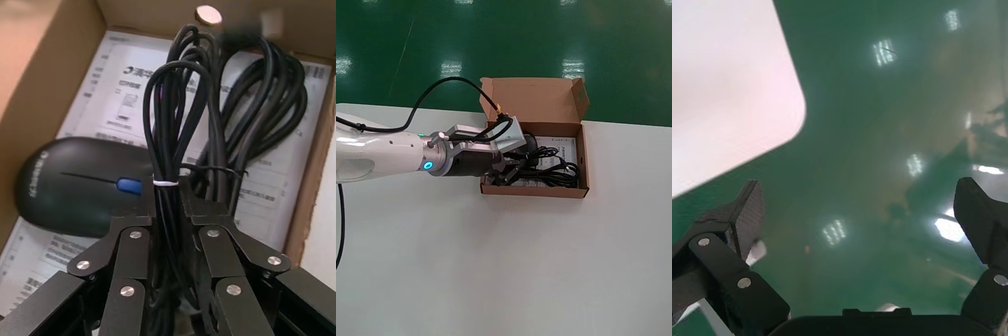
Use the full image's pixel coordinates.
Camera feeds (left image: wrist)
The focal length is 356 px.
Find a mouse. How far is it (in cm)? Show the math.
Position in the image: (82, 186)
Endpoints: (74, 236), (89, 137)
Size in pixels = √((89 − 74)² + (236 − 137)²) = 100 px
True size ≈ 6.7 cm
Distance from the camera = focal length × true size ÷ size in pixels = 356 × 6.7 ÷ 100 = 23.9 cm
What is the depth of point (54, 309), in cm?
9.4
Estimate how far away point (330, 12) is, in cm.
20.7
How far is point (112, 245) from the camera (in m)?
0.118
